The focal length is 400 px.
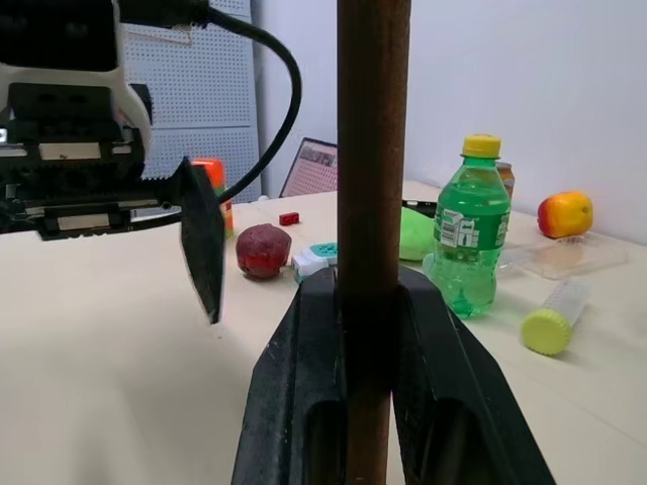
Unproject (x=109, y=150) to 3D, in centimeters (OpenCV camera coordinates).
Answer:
(-8.2, -3.6, 15.6)

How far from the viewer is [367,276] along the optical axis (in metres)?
0.078

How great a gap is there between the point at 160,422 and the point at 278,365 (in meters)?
0.218

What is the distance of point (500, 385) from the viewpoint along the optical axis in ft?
0.206

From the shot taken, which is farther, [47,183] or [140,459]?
[140,459]

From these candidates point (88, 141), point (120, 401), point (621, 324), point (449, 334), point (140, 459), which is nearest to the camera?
point (449, 334)

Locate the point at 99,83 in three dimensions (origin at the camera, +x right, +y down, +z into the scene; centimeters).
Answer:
(-8.2, -6.0, 14.9)

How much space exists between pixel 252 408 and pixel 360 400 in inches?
1.19

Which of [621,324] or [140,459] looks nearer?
[140,459]

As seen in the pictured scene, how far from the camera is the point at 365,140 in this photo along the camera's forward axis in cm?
7.2

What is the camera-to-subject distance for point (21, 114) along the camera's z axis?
0.142m

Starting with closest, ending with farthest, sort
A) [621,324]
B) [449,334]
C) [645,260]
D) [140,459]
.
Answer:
[449,334], [140,459], [621,324], [645,260]

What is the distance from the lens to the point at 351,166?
7.4 centimetres

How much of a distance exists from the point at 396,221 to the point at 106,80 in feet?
0.434

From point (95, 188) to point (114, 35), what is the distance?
0.061m

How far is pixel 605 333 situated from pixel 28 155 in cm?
42.8

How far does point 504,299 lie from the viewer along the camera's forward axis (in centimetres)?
40.4

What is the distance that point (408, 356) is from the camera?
7.0cm

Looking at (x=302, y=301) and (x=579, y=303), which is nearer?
(x=302, y=301)

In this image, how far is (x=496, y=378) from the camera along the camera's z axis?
64mm

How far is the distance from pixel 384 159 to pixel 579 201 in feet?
1.948

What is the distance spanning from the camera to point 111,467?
0.213 meters

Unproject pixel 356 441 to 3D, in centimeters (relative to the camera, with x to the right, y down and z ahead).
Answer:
(0.8, 4.3, 8.7)
